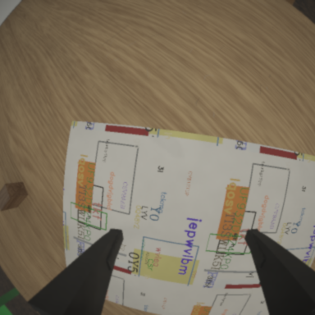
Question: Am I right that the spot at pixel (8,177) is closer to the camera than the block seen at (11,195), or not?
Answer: No.

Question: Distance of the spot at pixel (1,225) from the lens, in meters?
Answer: 0.193

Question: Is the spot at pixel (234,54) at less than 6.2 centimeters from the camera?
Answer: No.

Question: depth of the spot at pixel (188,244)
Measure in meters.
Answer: 0.139

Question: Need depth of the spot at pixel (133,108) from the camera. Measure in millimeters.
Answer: 151

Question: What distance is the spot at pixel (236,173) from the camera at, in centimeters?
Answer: 13.3

